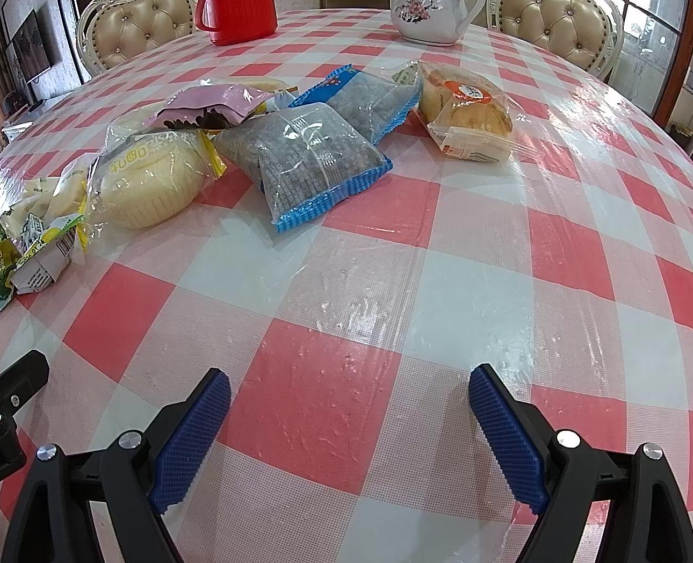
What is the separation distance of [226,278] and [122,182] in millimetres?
83

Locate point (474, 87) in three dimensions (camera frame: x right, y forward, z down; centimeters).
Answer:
(8.0, 17.3, -12.3)

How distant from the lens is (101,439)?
9.9 centimetres

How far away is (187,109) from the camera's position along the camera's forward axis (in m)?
0.155

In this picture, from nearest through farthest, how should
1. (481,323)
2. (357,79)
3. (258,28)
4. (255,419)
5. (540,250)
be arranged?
(255,419) → (481,323) → (540,250) → (357,79) → (258,28)

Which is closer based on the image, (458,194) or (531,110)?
(458,194)

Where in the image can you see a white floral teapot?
[430, 0]

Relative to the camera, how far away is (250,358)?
125mm

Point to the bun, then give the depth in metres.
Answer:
[148,185], 0.149 metres

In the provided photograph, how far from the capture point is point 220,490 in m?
0.093

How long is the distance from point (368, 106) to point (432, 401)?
0.186 meters

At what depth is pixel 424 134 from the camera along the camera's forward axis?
0.225m

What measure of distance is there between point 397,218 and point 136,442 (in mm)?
151

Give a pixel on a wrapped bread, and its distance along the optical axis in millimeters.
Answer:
(462,113), 173 millimeters

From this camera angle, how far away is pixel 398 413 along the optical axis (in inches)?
4.35

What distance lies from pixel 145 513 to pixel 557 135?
14.08 inches

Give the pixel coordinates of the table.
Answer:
[511,303]

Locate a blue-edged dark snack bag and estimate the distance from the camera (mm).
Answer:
(312, 158), 161 mm

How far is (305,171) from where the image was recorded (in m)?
0.160

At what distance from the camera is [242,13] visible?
42.9 cm

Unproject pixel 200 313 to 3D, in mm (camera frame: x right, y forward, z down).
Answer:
(-65, 137, 14)
